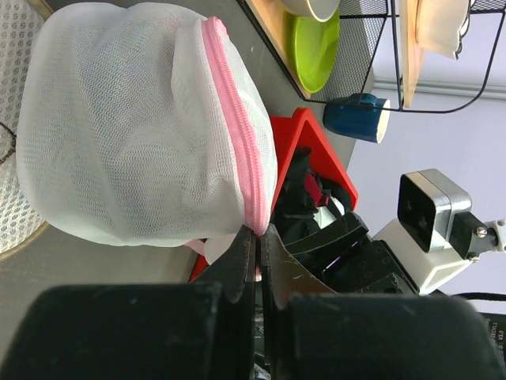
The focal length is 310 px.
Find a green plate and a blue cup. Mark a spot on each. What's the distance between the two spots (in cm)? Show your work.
Green plate: at (313, 39), depth ~ 46.3 cm
Blue cup: at (362, 123), depth ~ 57.3 cm
Gap across the image ~ 15.1 cm
Depth gap = 57.3 - 46.3 = 11.0 cm
Distance = sqrt(gap across the image**2 + depth gap**2) = sqrt(15.1**2 + 11.0**2) = 18.7 cm
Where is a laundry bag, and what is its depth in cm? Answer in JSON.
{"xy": [145, 146], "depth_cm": 13.9}
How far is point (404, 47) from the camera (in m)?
0.318
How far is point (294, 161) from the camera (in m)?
0.404
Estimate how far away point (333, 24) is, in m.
0.483
